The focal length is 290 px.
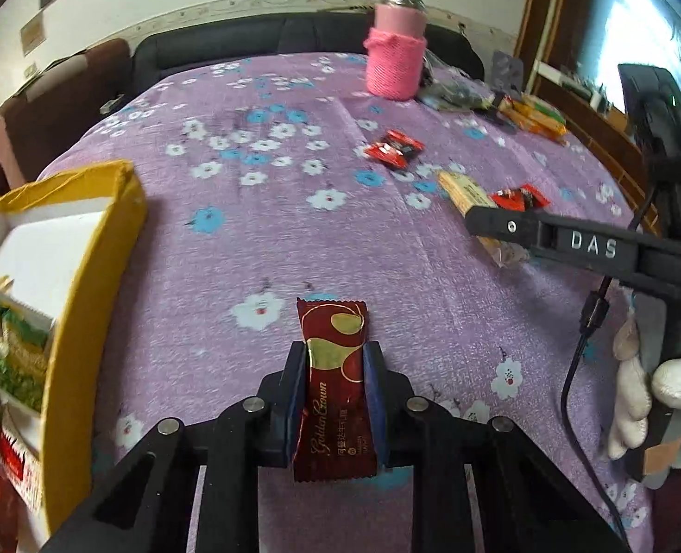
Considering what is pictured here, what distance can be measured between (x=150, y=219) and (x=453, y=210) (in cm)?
23.4

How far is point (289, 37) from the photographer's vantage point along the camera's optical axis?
3.129ft

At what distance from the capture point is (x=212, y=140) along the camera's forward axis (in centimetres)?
23.6

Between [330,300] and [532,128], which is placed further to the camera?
[532,128]

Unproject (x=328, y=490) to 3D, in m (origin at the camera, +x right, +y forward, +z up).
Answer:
(-0.005, 0.097, -0.091)

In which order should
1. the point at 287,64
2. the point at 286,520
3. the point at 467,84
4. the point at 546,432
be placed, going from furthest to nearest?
the point at 287,64, the point at 467,84, the point at 546,432, the point at 286,520

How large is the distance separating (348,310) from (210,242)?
0.10 meters

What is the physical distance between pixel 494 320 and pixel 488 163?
193 millimetres

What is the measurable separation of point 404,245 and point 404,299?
42 mm

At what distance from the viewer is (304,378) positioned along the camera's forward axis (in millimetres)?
104

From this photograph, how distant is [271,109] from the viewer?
0.861 feet

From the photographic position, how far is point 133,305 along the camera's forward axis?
13.7 cm

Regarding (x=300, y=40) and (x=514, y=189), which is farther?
(x=300, y=40)

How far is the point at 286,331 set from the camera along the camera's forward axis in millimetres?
140

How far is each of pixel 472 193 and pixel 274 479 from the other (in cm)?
20.3

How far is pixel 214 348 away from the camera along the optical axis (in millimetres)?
130

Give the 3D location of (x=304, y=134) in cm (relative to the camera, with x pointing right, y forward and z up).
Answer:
(-3.5, 25.5, 13.9)

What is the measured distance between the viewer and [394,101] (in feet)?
1.13

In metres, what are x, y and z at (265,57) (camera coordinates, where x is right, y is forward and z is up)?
(-0.154, 0.454, 0.460)

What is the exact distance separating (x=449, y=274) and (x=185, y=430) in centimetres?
16.2

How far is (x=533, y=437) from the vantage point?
111 mm

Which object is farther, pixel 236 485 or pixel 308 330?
pixel 308 330

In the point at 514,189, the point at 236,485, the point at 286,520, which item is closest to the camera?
the point at 236,485
